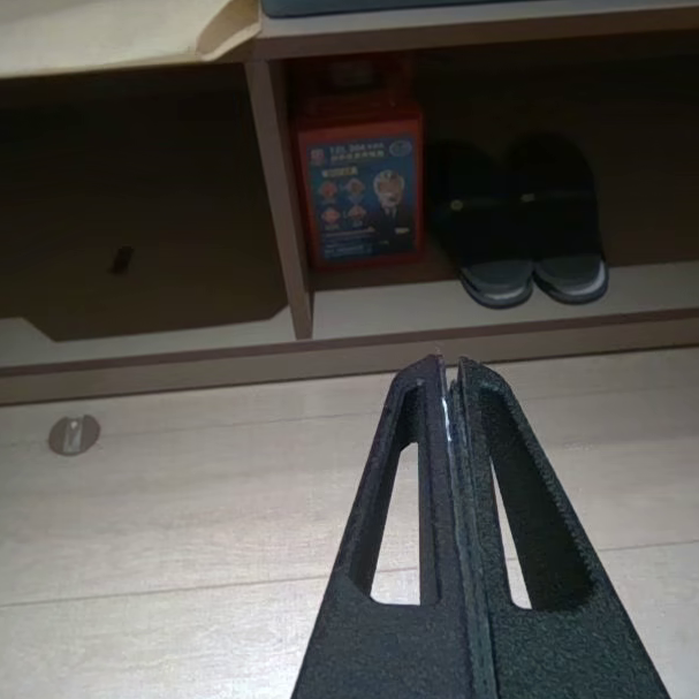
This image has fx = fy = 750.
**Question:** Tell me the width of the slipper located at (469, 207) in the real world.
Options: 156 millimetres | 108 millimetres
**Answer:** 108 millimetres

